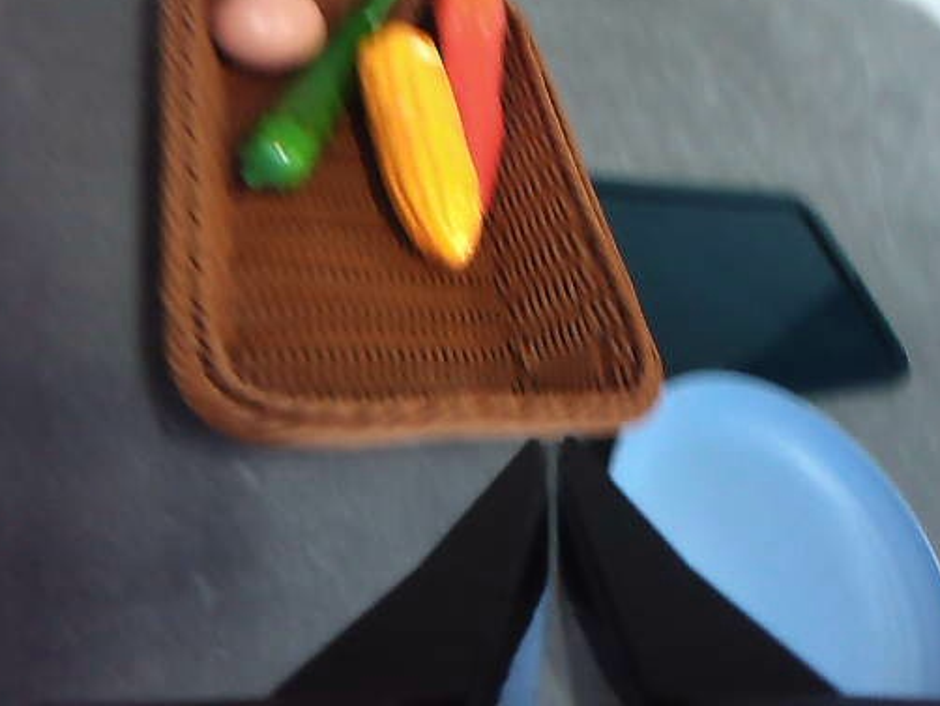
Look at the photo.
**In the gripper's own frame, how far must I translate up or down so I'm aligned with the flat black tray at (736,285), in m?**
down 0.135

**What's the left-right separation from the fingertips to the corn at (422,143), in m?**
left 0.063

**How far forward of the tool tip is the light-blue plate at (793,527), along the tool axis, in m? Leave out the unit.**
0.253

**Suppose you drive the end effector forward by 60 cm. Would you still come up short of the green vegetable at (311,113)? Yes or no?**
No.

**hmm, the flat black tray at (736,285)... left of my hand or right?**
right

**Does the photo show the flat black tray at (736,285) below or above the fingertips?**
Above.

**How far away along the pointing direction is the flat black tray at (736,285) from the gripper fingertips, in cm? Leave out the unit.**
39.6

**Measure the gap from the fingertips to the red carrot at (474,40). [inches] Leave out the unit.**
14.2

